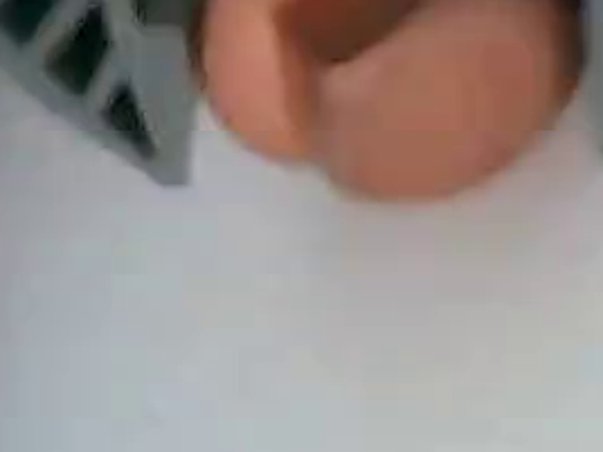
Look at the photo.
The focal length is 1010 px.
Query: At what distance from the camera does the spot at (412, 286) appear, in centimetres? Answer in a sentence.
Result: The z-distance from the camera to the spot at (412, 286) is 14.9 centimetres.
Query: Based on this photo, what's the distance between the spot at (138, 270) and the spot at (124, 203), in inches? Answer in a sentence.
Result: Taking depth into account, the spot at (138, 270) and the spot at (124, 203) are 0.3 inches apart.
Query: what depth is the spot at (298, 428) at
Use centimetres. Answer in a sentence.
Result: The camera sees the spot at (298, 428) at a depth of 14.2 centimetres.
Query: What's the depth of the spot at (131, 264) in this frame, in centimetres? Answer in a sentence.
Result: The spot at (131, 264) has a depth from the camera of 13.0 centimetres.
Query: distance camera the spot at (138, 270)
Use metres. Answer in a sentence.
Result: In camera coordinates, the spot at (138, 270) has a depth of 0.130 metres.
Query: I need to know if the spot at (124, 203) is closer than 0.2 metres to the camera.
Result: Yes
